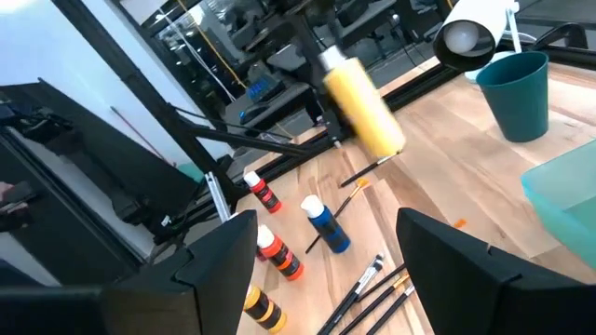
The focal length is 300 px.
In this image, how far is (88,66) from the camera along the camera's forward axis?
3051 millimetres

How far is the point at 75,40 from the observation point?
2.944 meters

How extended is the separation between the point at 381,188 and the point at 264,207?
0.964ft

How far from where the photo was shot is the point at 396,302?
0.347 m

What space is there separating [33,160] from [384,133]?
2983mm

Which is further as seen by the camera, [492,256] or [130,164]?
[130,164]

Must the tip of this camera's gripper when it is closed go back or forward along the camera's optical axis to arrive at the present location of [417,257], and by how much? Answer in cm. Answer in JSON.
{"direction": "back", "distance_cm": 1.9}

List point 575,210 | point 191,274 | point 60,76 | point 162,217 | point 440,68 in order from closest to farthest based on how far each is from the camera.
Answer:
1. point 191,274
2. point 575,210
3. point 440,68
4. point 162,217
5. point 60,76

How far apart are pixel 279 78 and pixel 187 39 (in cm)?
269.4

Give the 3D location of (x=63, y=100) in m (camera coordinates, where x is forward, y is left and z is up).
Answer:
(2.769, 2.233, 0.623)

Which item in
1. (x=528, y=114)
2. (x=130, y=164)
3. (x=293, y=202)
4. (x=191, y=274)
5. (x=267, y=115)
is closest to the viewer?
(x=191, y=274)

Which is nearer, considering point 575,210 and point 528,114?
point 575,210

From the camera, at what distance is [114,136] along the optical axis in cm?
290.1

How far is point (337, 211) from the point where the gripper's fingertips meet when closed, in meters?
0.439

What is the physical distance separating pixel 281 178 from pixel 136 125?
320.3 centimetres

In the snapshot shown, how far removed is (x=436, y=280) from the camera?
8.1 cm

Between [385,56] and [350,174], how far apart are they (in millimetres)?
3324

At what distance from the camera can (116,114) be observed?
3.262 m

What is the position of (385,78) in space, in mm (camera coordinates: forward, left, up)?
(3271, -886, 962)

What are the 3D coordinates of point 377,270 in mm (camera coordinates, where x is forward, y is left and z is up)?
(397, -98, -137)

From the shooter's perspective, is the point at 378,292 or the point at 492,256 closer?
the point at 492,256

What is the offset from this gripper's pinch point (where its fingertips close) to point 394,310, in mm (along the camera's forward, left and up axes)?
(233, -93, -146)

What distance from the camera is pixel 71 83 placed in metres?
3.058

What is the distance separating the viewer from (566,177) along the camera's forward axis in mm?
311

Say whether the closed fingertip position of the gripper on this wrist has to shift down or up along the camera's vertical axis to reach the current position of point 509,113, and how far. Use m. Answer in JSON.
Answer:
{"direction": "up", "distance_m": 0.093}

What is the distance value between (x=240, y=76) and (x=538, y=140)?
136.99 inches

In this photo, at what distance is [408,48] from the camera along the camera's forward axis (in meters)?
3.571
